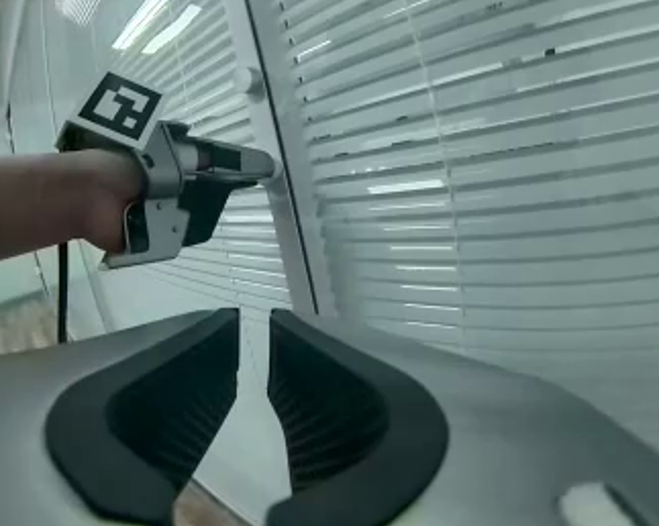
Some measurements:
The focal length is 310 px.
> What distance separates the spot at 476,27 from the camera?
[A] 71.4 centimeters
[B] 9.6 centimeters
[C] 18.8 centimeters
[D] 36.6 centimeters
C
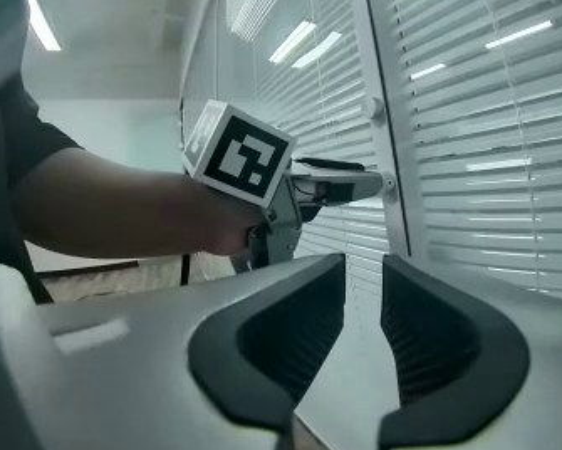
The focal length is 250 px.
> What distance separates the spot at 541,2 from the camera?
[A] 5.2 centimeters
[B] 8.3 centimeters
B
